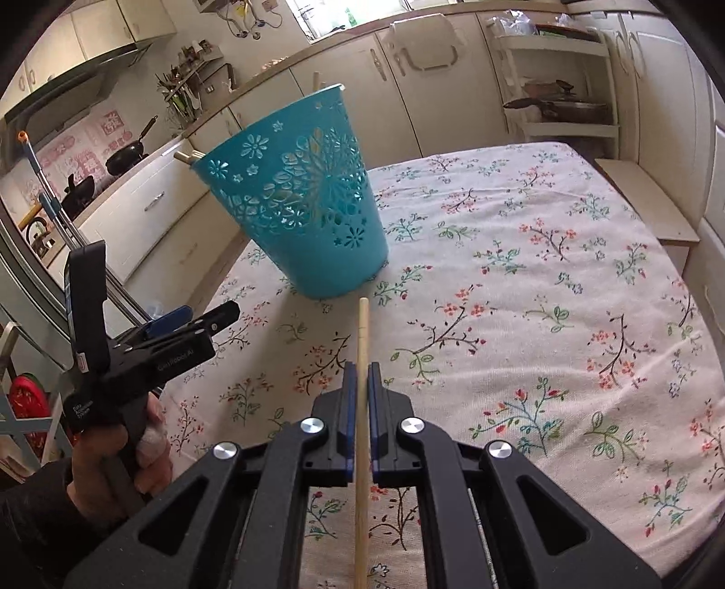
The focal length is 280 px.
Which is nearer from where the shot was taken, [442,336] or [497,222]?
[442,336]

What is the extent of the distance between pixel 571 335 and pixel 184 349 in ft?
0.798

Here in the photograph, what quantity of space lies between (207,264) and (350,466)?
4.895 feet

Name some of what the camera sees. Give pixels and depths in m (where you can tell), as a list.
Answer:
- teal basket [299, 204]: 0.179 m
- chopstick [361, 335]
- floral tablecloth [521, 281]: 0.181 m

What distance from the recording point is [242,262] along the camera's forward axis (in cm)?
36.3

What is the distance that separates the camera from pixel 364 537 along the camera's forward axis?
82 mm

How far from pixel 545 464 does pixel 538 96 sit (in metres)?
0.922

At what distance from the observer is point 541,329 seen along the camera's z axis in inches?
5.94

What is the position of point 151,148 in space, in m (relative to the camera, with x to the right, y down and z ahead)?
(-1.451, -1.061, 1.255)

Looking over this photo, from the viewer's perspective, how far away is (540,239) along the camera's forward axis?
20.0cm

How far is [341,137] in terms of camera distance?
0.170 meters

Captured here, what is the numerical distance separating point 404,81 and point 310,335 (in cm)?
99.4

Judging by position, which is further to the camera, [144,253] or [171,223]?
[171,223]

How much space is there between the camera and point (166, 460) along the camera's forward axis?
15.6 cm

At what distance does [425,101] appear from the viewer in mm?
799

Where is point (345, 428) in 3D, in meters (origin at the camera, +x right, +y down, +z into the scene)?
(-0.005, 0.037, 0.077)

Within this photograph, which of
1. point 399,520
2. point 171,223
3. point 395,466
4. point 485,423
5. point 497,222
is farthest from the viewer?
point 171,223

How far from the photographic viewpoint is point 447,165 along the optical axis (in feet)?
1.122
